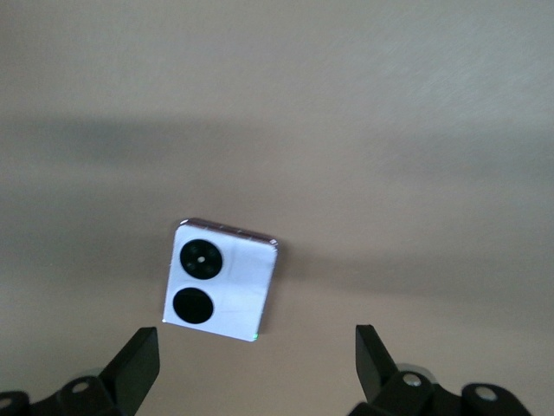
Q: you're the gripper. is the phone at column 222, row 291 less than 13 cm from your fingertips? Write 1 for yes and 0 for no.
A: 1
